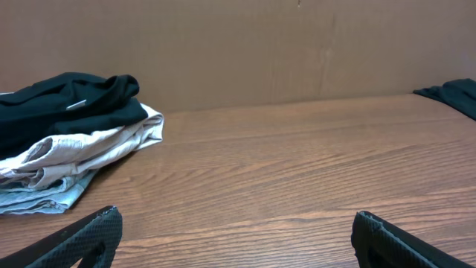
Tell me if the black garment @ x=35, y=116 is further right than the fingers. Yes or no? no
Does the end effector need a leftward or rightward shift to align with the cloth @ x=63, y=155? The cloth @ x=63, y=155 is positioned to the gripper's left.
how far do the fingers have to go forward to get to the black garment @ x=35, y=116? Ignoring sideways offset, the black garment @ x=35, y=116 is ahead of the fingertips along the approach axis by 22.1 cm.
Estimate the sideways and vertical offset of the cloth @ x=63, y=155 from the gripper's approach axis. The in-plane displacement from the gripper axis to the cloth @ x=63, y=155 amounts to 21.0 cm left and 7.7 cm down.
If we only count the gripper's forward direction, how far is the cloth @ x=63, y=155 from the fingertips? The cloth @ x=63, y=155 lies ahead of the gripper tips, along the gripper axis, by 17.6 cm.
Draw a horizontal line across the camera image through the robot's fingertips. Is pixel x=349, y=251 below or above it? Pixel x=349, y=251 appears below the robot's fingertips in the camera image.
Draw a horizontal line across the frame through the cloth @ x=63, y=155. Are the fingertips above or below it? In the frame, the fingertips are below the cloth @ x=63, y=155.
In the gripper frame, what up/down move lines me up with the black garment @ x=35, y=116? In the gripper's own frame, the vertical correction needed to align with the black garment @ x=35, y=116 is 4.5 cm down.
